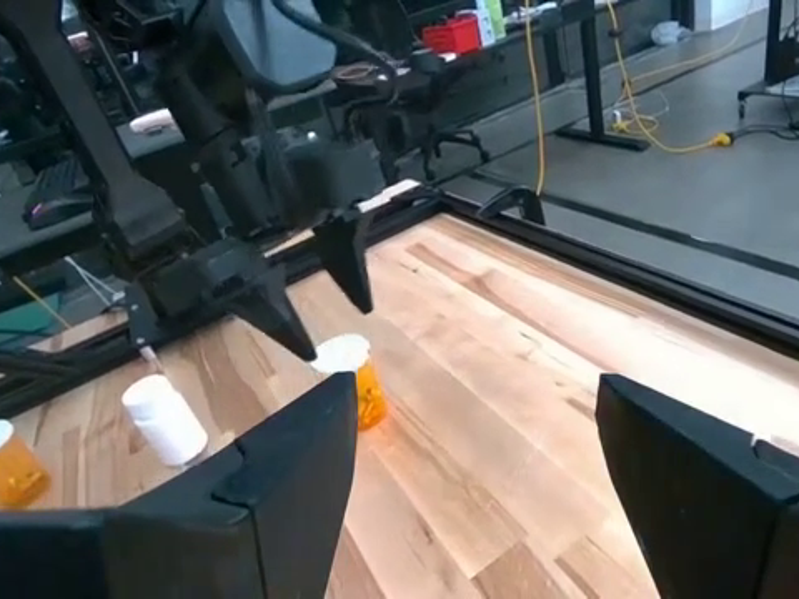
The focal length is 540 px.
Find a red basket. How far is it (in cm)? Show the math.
Position in the image: (451, 35)
Edges: (424, 44), (479, 30)
Apparent size = √((479 - 424)² + (44 - 30)²) = 57 px
Actual size ≈ 26.1 cm
Distance from the camera = focal length × actual size / apparent size = 540 × 26.1 / 57 = 247.3 cm
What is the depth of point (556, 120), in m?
3.79
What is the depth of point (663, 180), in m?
2.79
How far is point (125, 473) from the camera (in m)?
0.46
